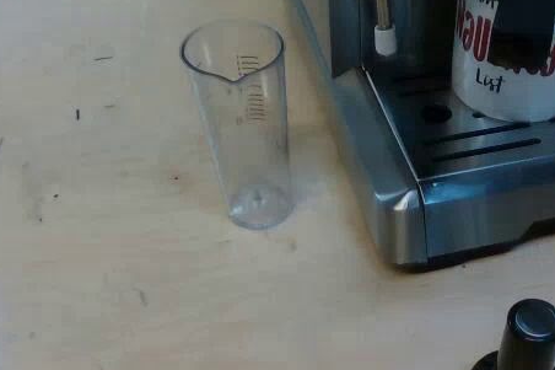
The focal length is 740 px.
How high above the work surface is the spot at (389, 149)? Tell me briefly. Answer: Its height is 5.4cm.
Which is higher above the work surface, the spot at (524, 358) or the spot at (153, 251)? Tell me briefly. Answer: The spot at (524, 358) is higher.
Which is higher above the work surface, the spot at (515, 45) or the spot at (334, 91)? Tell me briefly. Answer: It's the spot at (515, 45).
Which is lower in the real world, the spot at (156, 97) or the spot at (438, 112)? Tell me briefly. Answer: It's the spot at (156, 97).
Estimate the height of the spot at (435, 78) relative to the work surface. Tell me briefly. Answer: It's 5.6cm up.
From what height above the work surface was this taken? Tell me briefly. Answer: The camera is at 32.3cm.
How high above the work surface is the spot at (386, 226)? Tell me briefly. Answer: Its height is 3.7cm.
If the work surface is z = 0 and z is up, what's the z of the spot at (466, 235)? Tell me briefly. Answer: It's 2.6cm up.
